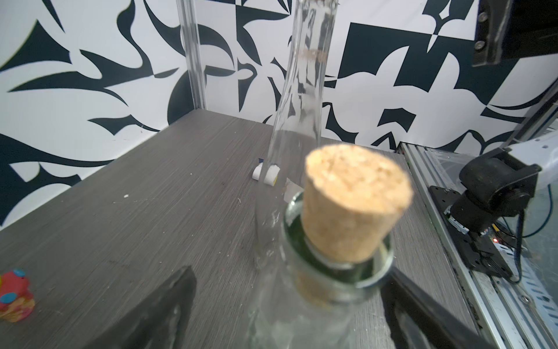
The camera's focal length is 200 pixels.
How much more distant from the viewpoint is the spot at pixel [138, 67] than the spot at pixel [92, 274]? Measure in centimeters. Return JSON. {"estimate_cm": 21.9}
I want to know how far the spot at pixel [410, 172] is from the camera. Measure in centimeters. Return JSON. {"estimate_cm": 54.6}
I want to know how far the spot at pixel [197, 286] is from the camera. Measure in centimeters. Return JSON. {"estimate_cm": 26.9}
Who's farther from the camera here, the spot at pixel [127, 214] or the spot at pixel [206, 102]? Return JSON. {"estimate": "spot at pixel [206, 102]"}
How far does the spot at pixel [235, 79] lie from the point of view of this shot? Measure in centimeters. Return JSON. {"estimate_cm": 66.7}
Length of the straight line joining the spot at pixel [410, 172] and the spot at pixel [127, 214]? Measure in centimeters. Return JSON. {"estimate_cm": 66.3}
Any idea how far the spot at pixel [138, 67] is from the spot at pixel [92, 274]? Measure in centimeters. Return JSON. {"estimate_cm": 44.2}
